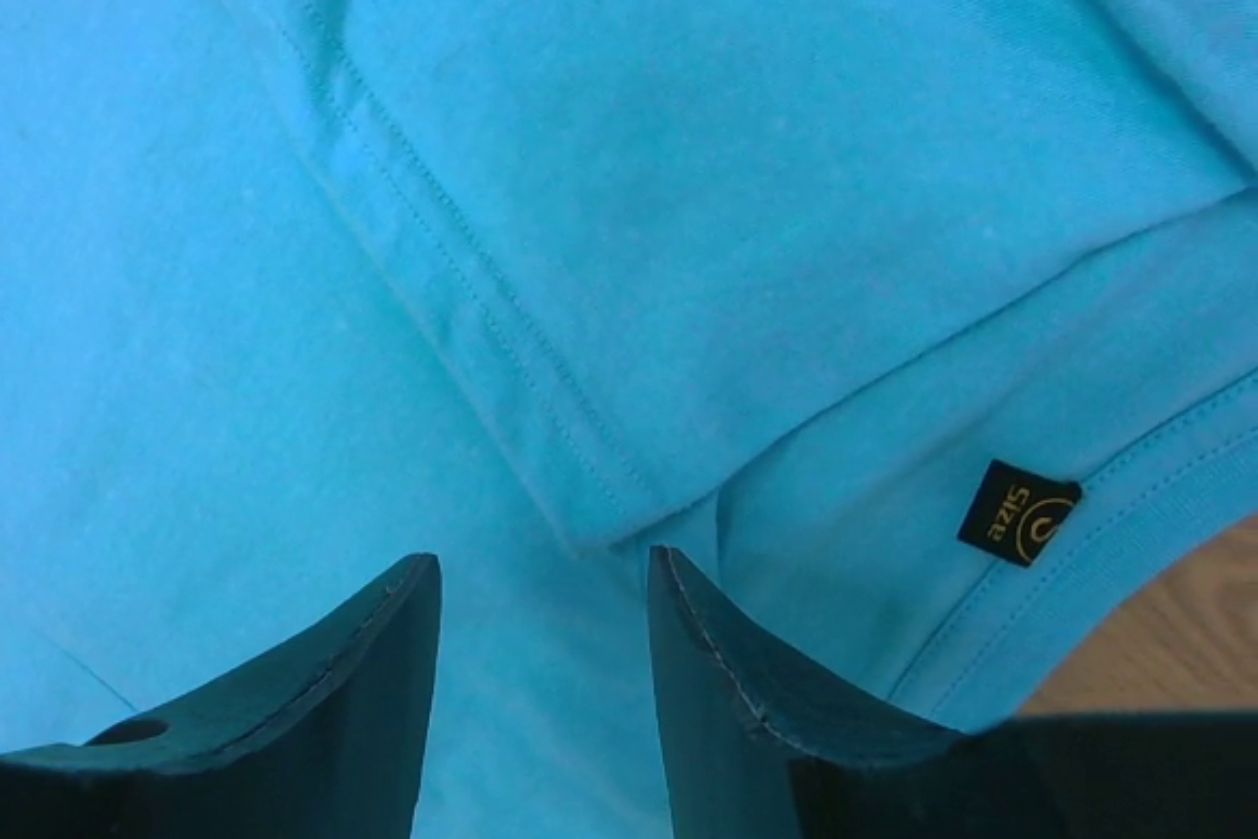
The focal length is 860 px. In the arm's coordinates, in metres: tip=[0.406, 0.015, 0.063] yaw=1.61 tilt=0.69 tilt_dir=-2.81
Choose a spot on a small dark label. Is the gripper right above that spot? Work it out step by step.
Small dark label: pixel (1021, 507)
Where the gripper would land: (574, 530)
Error right in the picture ≈ 0.081 m
Error up in the picture ≈ 0.008 m
Picture right, in the arm's axes = (cos(yaw), sin(yaw)) = (cos(1.61), sin(1.61)) = (-0.039, 0.999)
Picture up, in the arm's axes = (-sin(yaw), cos(yaw)) = (-0.999, -0.039)
Move = error right × picture right + error up × picture up = 0.081 × (-0.039, 0.999) + 0.008 × (-0.999, -0.039) = (-0.011, 0.081) m
New position = tip + move = (0.406, 0.015) + (-0.011, 0.081) = (0.395, 0.096) m
Distance to move = √((-0.011)² + 0.081²) = 0.082 m
Lined up (within 0.02 m)? 0.082 ≥ 0.02, so no
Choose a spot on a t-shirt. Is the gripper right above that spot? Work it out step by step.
T-shirt: pixel (311, 259)
Where the gripper would land: (574, 530)
Error right in the picture ≈ -0.055 m
Error up in the picture ≈ 0.054 m
Picture right, in the arm's axes = (cos(yaw), sin(yaw)) = (cos(1.61), sin(1.61)) = (-0.039, 0.999)
Picture up, in the arm's axes = (-sin(yaw), cos(yaw)) = (-0.999, -0.039)
Move = error right × picture right + error up × picture up = -0.055 × (-0.039, 0.999) + 0.054 × (-0.999, -0.039) = (-0.052, -0.057) m
New position = tip + move = (0.406, 0.015) + (-0.052, -0.057) = (0.354, -0.042) m
Distance to move = √((-0.052)² + (-0.057)²) = 0.077 m
Lined up (within 0.02 m)? 0.077 ≥ 0.02, so no
